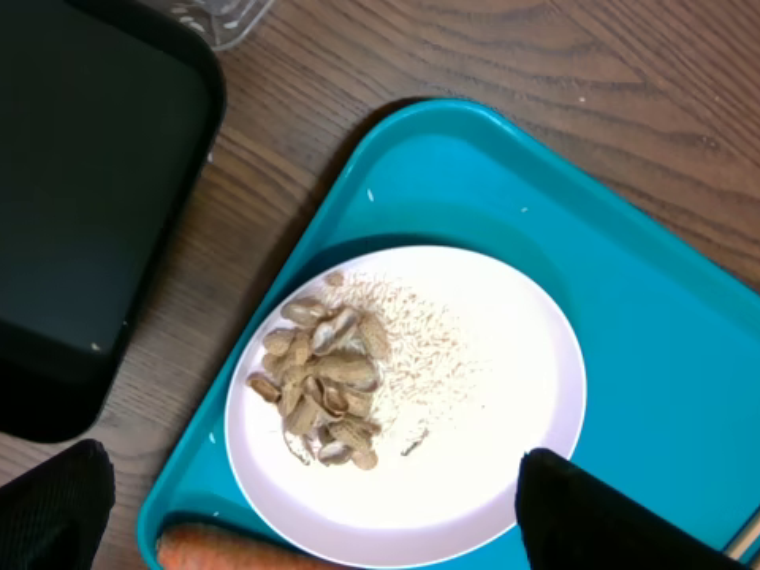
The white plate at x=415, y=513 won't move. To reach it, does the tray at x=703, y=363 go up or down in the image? Down
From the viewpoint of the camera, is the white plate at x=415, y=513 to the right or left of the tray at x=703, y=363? Left
